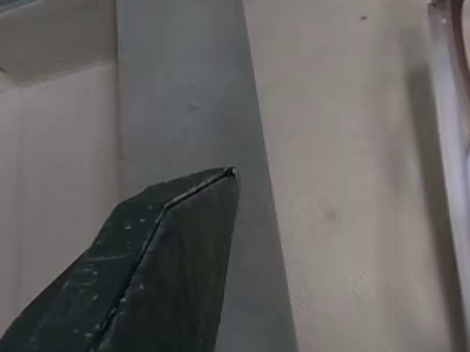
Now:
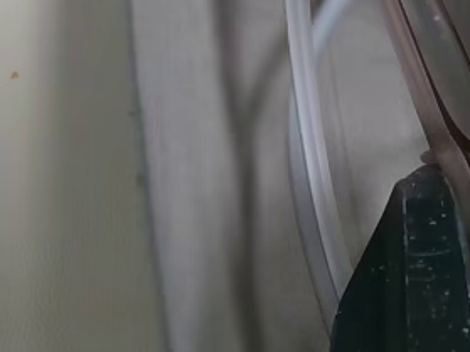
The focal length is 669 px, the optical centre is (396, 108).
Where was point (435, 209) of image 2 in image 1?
on the gripper
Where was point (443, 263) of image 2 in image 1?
on the gripper
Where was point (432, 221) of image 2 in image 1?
on the gripper
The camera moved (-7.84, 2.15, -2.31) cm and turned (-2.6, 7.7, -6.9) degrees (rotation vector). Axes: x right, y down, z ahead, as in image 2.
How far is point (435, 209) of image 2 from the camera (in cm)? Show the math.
Same point in image 1: it moves with the camera, so can't triangulate
Depth by eye ~ 8.0 cm
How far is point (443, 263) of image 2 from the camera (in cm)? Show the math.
Same point in image 1: it moves with the camera, so can't triangulate
Depth by eye ~ 7.2 cm
